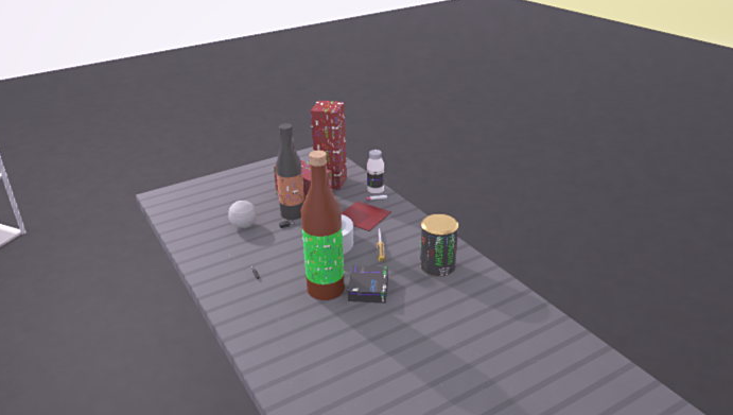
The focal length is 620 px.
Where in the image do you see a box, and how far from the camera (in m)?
[331,138], 1.533 m

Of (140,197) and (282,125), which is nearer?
(282,125)

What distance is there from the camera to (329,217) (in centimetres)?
112.8

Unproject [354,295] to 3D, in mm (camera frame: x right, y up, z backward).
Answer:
(-23, -171, -1207)

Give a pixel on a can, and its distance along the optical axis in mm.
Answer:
(438, 245), 1239 mm

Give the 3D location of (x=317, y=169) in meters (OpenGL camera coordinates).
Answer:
(-0.087, 0.068, -1.099)

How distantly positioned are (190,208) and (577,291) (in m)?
1.574

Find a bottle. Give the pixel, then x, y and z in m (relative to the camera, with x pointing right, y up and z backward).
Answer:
(323,235), at (-0.081, -0.051, -1.142)

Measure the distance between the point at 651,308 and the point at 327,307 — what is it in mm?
1613

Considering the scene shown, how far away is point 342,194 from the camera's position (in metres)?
1.584

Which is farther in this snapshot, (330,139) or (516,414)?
(330,139)

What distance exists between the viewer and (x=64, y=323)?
2.297m

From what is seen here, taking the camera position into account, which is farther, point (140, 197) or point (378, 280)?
point (140, 197)

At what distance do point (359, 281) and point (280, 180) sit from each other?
0.348m

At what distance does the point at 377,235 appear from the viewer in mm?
1419

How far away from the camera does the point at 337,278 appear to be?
120.7cm

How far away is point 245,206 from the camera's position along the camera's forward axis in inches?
55.85

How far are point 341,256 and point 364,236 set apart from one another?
22.9cm

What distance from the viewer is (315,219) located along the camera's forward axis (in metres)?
1.126

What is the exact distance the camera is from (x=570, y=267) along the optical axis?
256.2 centimetres
